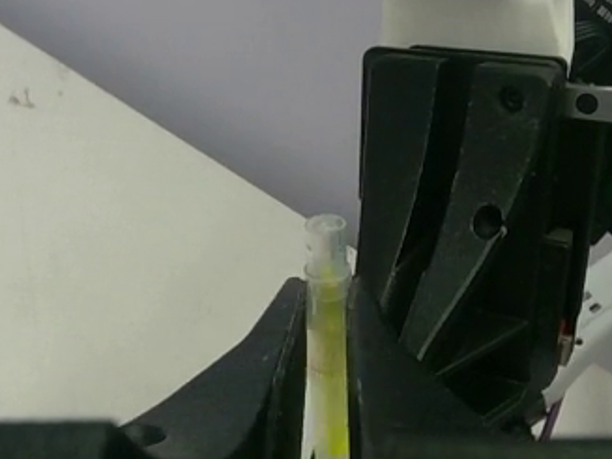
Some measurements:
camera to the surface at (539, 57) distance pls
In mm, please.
203 mm
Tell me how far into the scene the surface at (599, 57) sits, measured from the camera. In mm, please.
252 mm
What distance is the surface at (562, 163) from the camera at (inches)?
8.3 in
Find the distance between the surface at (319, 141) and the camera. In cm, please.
81.4 cm
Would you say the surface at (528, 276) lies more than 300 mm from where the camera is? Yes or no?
no
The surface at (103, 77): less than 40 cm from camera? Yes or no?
no
